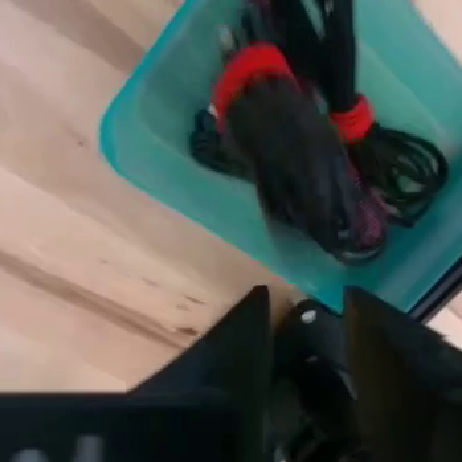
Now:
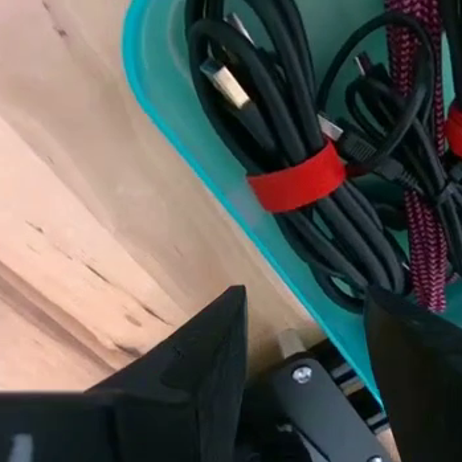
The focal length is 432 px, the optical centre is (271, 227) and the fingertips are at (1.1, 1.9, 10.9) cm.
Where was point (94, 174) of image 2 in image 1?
[127, 219]
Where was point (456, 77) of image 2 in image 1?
[315, 86]
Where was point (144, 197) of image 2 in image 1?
[162, 224]
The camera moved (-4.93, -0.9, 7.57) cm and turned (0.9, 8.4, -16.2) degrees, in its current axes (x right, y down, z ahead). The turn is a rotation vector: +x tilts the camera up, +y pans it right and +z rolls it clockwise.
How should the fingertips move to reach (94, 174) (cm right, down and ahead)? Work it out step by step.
In image 1: (127, 219)
Lens distortion: small
Corrected for the turn = (127, 219) rotated by (-0.9, -8.4, 16.2) degrees = (61, 174)
Disparity in x = 61 - 94 = -33 px
Pixels from centre = 61 - 271 = -210 px
Depth = (focal length * move right - pixels from centre * move ahead) / disparity = (432 * (-4.93) - (-210) * 7.57) / (-33) = (-2129.76 - (-1589.7)) / (-33) = -540.06 / (-33) = 16.4 cm
Right of the camera = (x - centre x) * depth / focal length = (94 - 271) * 16.4 / 432 = -6.7 cm
Down from the camera = (y - centre y) * depth / focal length = (174 - 227) * 16.4 / 432 = -2.0 cm
Offset = (right, down, depth) - fingertips = (-6.7, -2.0, 16.4) - (1.1, 1.9, 10.9) = (-7.8, -3.9, 5.5) cm
Between the fingers? no
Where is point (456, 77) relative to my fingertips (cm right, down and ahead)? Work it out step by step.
In image 1: (315, 86)
Lens distortion: small
Corrected for the turn = (315, 86) rotated by (-0.9, -8.4, 16.2) degrees = (288, 104)
Disparity in x = 288 - 456 = -168 px
Pixels from centre = 288 - 271 = 17 px
Depth = (focal length * move right - pixels from centre * move ahead) / disparity = (432 * (-4.93) - 17 * 7.57) / (-168) = (-2129.76 - 128.69) / (-168) = -2258.45 / (-168) = 13.4 cm
Right of the camera = (x - centre x) * depth / focal length = (456 - 271) * 13.4 / 432 = 5.7 cm
Down from the camera = (y - centre y) * depth / focal length = (77 - 227) * 13.4 / 432 = -4.7 cm
Offset = (right, down, depth) - fingertips = (5.7, -4.7, 13.4) - (1.1, 1.9, 10.9) = (4.6, -6.6, 2.5) cm
Between the fingers? no
